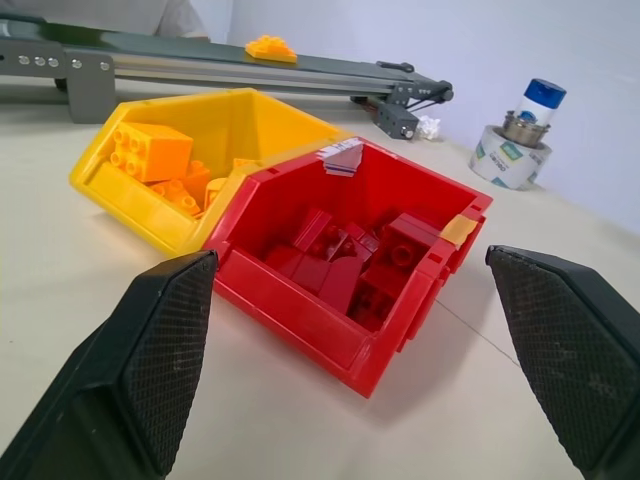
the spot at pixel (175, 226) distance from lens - 9.3 inches
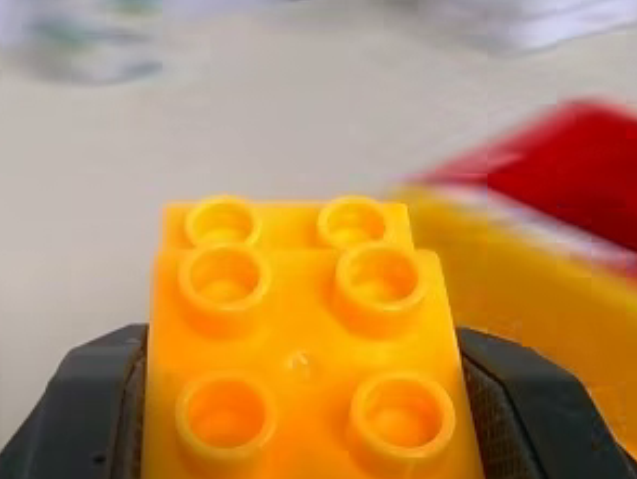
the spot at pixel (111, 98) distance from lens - 19.6 inches
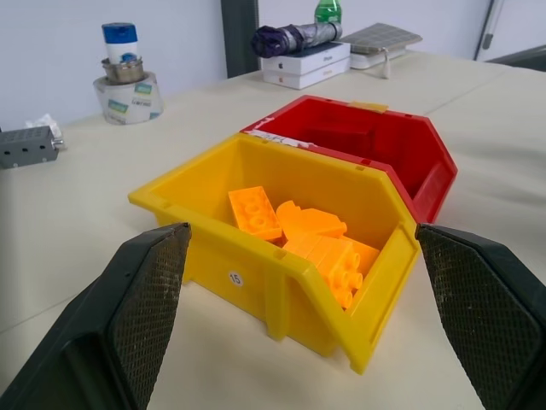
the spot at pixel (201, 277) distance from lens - 9.3 inches
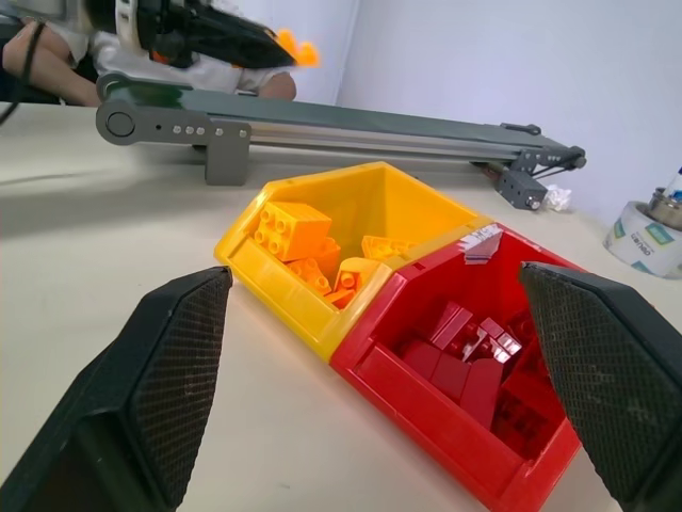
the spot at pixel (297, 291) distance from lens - 10.3 inches
